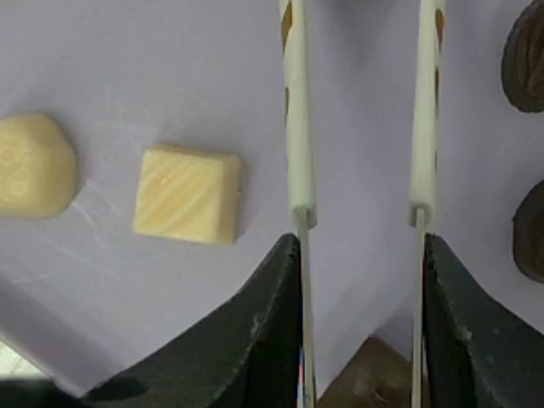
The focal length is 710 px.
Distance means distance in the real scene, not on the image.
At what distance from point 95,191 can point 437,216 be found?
101 mm

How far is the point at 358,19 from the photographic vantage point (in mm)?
204

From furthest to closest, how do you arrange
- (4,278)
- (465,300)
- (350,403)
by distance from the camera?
(4,278), (350,403), (465,300)

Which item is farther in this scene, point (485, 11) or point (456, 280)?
point (485, 11)

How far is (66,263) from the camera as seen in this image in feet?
0.720

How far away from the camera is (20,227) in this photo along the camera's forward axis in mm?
220

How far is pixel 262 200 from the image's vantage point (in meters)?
0.211

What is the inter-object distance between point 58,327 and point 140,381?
14.4 centimetres

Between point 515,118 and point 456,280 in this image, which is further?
point 515,118

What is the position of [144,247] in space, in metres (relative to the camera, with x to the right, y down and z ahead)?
(-0.037, 0.012, 0.216)

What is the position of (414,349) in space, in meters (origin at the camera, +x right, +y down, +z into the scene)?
(0.040, 0.041, 0.200)

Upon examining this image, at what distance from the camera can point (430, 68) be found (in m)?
0.175

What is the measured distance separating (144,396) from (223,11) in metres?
0.151

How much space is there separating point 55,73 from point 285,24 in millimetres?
80

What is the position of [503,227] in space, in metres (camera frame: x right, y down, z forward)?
(0.068, 0.007, 0.202)

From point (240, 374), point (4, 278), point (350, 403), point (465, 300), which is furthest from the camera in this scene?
point (4, 278)

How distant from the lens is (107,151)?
0.216 m

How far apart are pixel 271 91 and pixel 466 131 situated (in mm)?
59

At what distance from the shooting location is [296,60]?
0.540 ft

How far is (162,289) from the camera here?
216 millimetres

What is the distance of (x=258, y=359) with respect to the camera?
90 millimetres
